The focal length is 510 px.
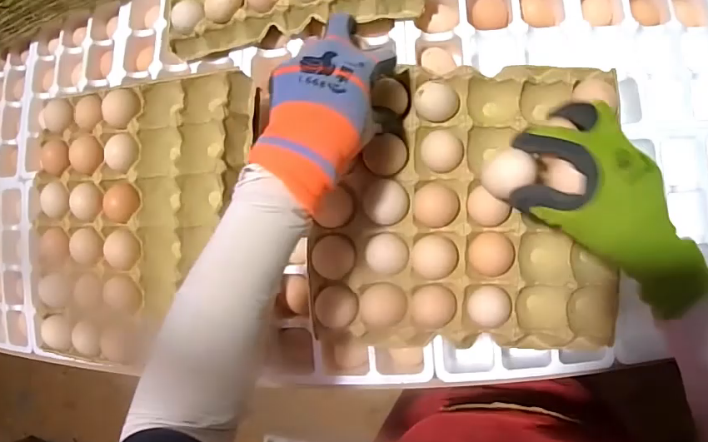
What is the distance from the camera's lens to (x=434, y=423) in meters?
0.474

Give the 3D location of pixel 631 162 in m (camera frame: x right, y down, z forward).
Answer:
(0.193, -0.039, 0.319)

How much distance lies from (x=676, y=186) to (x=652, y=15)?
20.6 centimetres

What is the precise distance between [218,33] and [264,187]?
0.278 meters

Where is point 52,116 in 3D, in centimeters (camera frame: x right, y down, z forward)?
(-34.7, -10.8, 49.8)

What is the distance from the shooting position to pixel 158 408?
0.306 metres

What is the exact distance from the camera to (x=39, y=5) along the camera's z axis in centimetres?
53.4

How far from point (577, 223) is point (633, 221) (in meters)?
0.042

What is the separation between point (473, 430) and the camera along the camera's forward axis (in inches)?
17.25

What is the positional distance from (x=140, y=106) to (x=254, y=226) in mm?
243

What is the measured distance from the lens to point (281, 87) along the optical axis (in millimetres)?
368

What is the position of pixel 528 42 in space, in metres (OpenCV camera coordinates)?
(0.183, -0.190, 0.497)

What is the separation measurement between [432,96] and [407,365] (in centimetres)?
27.5

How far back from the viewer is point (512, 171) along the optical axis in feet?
1.266

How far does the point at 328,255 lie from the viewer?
481 mm

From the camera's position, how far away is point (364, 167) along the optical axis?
1.567 feet

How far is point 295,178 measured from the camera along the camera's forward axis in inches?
13.56
